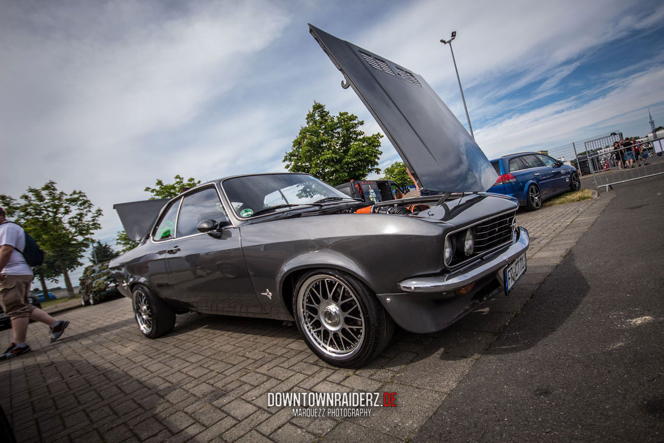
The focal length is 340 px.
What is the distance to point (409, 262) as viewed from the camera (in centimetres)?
204

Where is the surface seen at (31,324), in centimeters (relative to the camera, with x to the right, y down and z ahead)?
(-792, 272, 897)

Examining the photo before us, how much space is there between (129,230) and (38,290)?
3817 millimetres

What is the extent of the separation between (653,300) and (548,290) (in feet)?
2.45

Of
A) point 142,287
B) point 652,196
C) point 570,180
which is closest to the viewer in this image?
point 142,287

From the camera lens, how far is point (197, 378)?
2.81 metres

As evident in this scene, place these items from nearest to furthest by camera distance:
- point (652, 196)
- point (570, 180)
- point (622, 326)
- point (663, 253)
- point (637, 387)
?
point (637, 387) → point (622, 326) → point (663, 253) → point (652, 196) → point (570, 180)

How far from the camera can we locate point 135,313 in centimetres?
462

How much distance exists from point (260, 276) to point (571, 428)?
2.10 metres

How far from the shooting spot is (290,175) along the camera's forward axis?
3.73m

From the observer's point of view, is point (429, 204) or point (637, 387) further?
point (429, 204)

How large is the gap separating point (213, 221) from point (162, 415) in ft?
4.93

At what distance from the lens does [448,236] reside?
81.8 inches

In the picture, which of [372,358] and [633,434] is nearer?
[633,434]

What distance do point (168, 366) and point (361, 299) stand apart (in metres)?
2.22

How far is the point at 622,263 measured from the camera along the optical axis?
3400 mm

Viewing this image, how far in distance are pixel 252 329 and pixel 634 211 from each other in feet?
21.3

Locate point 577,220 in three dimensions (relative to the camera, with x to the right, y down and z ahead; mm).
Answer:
(4490, -15, 6223)

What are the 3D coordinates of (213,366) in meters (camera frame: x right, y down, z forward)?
(-1.05, 1.28, 3.01)

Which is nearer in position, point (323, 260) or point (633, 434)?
point (633, 434)

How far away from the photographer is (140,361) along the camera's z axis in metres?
3.59

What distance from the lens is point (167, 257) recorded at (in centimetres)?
376

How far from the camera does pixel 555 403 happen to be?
5.29 feet
